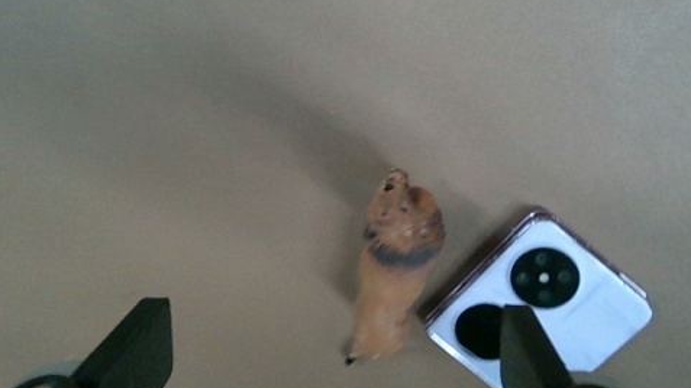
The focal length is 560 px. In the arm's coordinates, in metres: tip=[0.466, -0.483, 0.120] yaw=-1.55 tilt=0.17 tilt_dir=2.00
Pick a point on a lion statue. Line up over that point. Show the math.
Lion statue: at (399, 272)
Where the gripper would land: (370, 258)
Error right in the image ≈ 0.012 m
Error up in the image ≈ -0.006 m
Image right, in the arm's axes = (cos(yaw), sin(yaw)) = (cos(-1.55), sin(-1.55)) = (0.021, -1.000)
Image up, in the arm's axes = (-sin(yaw), cos(yaw)) = (1.000, 0.021)
Move = error right × image right + error up × image up = 0.012 × (0.021, -1.000) + (-0.006) × (1.000, 0.021) = (-0.006, -0.012) m
Target = tip + move = (0.466, -0.483) + (-0.006, -0.012) = (0.460, -0.495) m
Length of the move = √((-0.006)² + (-0.012)²) = 0.013 m
Lined up before moving (within 0.02 m)? 0.013 < 0.02, so yes
